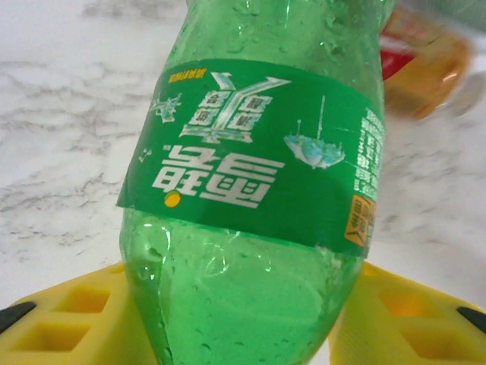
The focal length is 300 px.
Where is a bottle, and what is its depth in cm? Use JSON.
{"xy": [247, 199], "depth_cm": 5.2}
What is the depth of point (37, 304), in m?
0.065
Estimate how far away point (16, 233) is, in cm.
15.9
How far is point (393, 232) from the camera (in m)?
0.194
